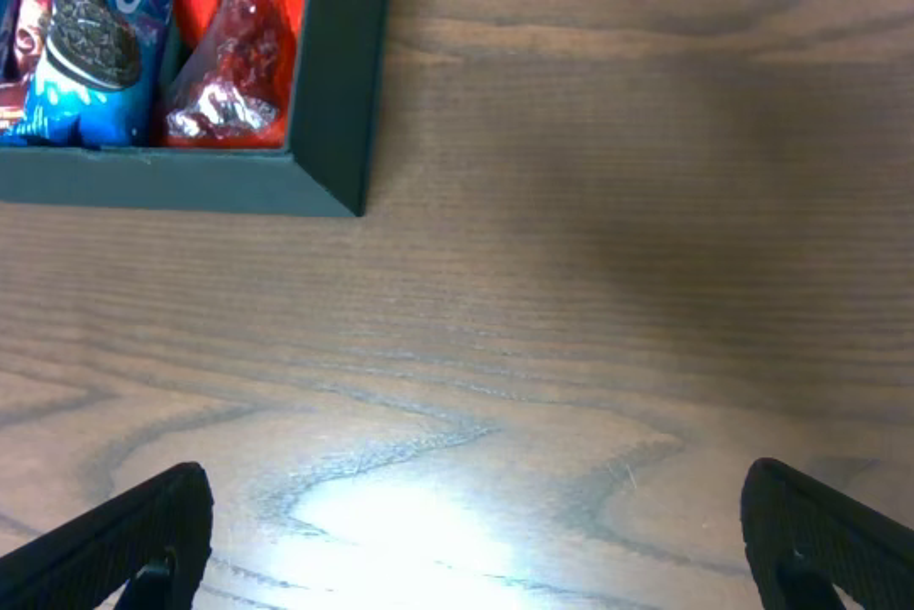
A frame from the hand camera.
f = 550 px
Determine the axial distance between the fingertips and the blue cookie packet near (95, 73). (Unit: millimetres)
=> About 162 mm.
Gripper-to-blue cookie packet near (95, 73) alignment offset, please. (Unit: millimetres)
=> 150 mm to the left, 64 mm up.
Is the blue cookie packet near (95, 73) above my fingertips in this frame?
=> Yes.
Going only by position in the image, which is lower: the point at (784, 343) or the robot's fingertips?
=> The robot's fingertips.
